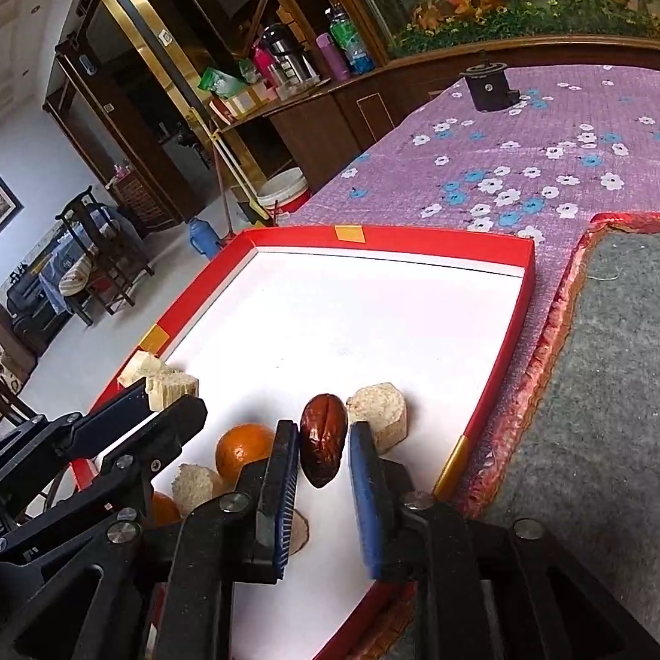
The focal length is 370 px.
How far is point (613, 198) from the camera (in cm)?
19.9
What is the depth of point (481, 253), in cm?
20.3
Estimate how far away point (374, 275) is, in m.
0.249
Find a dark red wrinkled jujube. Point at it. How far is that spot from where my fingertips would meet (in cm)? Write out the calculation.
Where the fingertips would meet: pixel (321, 439), depth: about 12.9 cm
Dark red wrinkled jujube: pixel (322, 447), depth: about 11.3 cm
Forward = object depth - fingertip depth = 11.3 - 12.9 = -1.6 cm
Right of the fingertips: about 0.0 cm
Down from the fingertips: about -0.2 cm
Straight-line distance = sqrt(forward^2 + right^2 + down^2) = sqrt((-1.6)^2 + 0.0^2 + (-0.2)^2) = 1.6 cm
